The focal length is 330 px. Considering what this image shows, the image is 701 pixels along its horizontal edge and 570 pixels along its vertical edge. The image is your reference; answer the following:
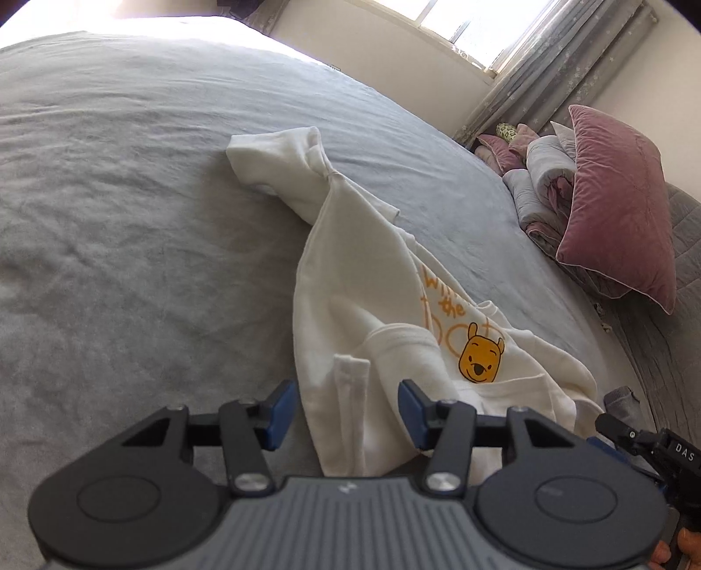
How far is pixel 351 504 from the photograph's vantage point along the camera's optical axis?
0.054 m

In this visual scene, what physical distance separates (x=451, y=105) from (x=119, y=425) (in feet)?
8.114

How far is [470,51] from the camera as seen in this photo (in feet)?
5.652

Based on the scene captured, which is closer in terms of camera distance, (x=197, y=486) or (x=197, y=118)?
(x=197, y=486)

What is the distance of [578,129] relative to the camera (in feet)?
2.434

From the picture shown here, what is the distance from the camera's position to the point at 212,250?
23.1cm

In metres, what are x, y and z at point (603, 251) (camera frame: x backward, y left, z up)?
(-0.632, -0.643, 0.147)

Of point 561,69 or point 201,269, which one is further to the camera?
point 561,69

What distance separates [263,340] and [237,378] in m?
0.034

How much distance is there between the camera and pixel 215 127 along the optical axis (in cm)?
34.3

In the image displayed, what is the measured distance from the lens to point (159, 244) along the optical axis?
207 millimetres

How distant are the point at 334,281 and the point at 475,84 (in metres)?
2.373

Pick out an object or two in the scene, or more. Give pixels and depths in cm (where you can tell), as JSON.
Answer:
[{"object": "pink cushion", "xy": [622, 206]}, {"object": "cream sweatshirt", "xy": [364, 281], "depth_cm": 23.1}, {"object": "grey bedsheet", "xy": [131, 219], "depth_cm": 20.5}]

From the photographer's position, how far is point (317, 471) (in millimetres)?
165

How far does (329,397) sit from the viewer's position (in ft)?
0.591

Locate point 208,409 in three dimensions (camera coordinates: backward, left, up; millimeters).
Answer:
(-161, 76, -55)

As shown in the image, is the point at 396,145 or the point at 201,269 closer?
the point at 201,269

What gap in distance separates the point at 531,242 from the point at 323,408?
853mm
